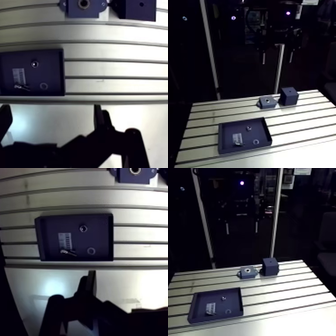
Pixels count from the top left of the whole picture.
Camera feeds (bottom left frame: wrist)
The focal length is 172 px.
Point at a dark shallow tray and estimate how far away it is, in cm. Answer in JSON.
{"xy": [49, 235], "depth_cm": 46.3}
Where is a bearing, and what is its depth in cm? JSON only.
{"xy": [91, 250], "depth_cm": 48.1}
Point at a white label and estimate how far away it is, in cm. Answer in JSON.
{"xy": [64, 239], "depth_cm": 46.8}
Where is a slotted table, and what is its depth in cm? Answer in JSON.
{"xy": [166, 216], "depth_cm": 44.6}
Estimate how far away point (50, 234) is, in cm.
46.2
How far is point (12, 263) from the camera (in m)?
0.51
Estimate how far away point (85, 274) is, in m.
0.50
